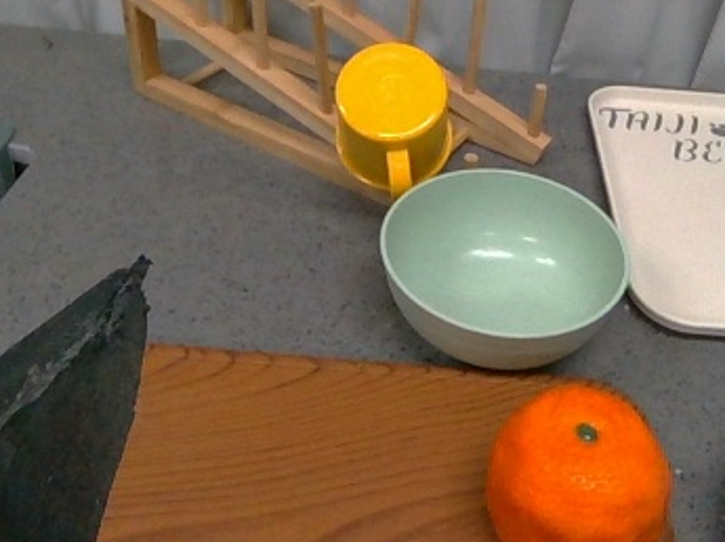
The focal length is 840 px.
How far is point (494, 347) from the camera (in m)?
0.42
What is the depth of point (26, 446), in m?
0.07
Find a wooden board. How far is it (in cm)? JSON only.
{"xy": [299, 494], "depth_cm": 38.4}
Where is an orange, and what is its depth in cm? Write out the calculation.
Position in the image: (581, 471)
Endpoints: (486, 485), (671, 485)
Size in pixels = 671 − 486 = 185 px
Physical size ≈ 7.4 cm
Distance = focal length × physical size / size in pixels = 840 × 7.4 / 185 = 33.6 cm
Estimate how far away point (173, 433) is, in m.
0.41
